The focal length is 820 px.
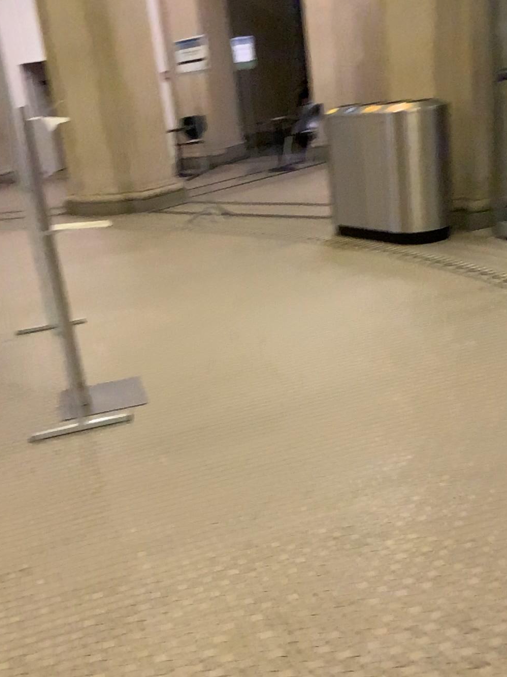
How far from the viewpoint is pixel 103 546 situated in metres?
2.64

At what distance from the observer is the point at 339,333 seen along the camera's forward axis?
14.6 ft

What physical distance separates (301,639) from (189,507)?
838mm

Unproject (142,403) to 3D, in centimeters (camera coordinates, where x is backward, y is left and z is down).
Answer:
(-379, 51, 30)

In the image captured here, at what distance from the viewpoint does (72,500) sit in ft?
9.75

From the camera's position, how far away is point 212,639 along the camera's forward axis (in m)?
2.13

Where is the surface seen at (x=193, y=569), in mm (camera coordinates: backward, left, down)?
(-2455, 182, 695)

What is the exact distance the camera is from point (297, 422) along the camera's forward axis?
3391mm

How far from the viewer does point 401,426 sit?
324 centimetres

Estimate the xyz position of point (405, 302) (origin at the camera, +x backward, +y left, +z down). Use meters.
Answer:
(-4.86, -0.90, -0.21)

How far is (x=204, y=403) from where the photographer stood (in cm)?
371

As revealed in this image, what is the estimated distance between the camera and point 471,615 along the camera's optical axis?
6.86 ft

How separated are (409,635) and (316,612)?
263 millimetres

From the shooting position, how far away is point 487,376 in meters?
3.64
